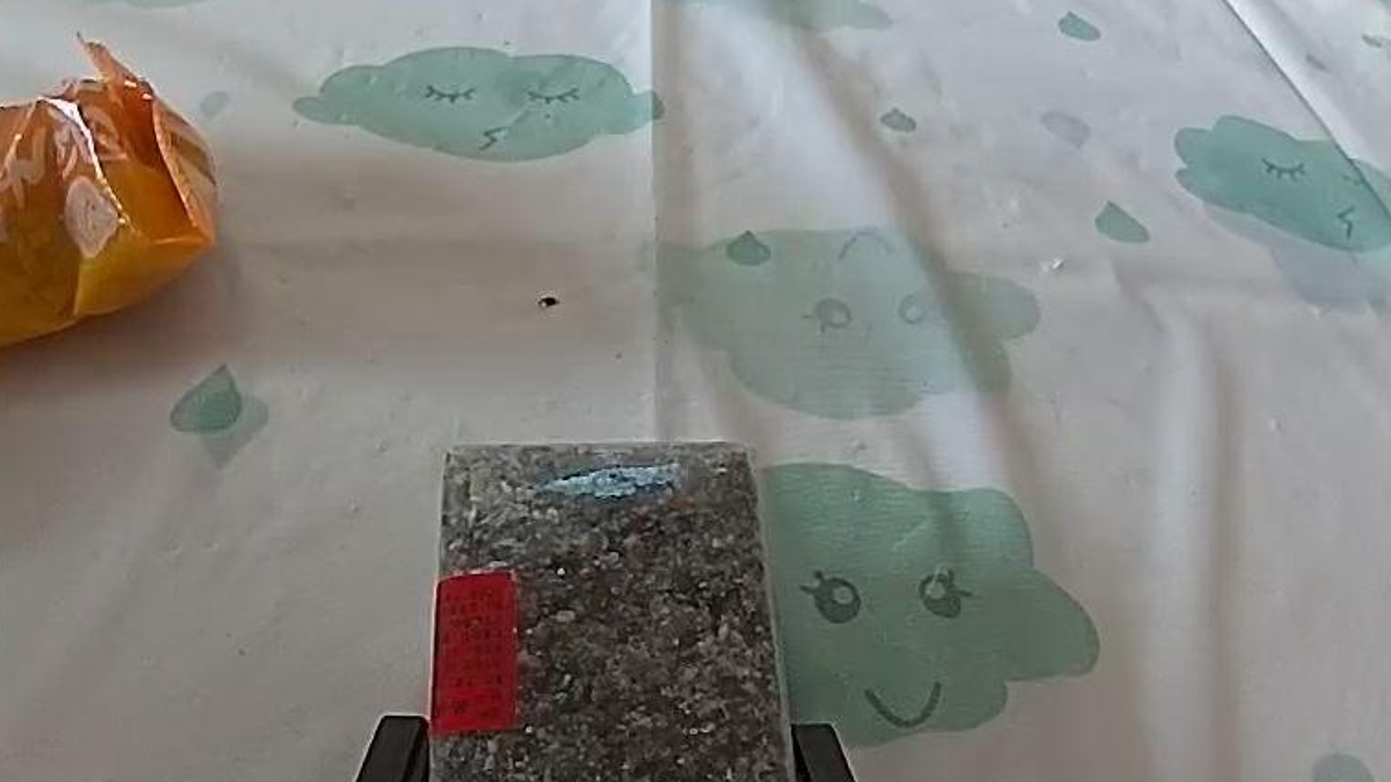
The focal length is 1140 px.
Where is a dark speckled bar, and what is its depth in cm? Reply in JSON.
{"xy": [613, 687], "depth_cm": 10.9}
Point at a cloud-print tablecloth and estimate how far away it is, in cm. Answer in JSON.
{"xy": [963, 98], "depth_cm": 22.7}
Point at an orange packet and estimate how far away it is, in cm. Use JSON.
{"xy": [70, 227], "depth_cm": 16.3}
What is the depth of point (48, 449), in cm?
16.1
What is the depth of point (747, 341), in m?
0.178
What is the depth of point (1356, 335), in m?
0.185
